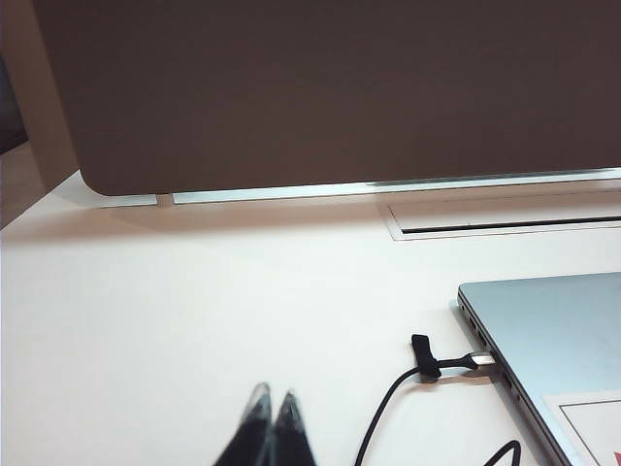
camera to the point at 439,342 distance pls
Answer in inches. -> Close to 14.0 inches.
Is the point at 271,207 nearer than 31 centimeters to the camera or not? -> No.
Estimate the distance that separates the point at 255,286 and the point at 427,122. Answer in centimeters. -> I get 32.9 centimeters.
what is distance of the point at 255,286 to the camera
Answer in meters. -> It's 0.440 meters away.
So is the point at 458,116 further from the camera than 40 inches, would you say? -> No.
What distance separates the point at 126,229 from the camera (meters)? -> 0.577 meters or so.
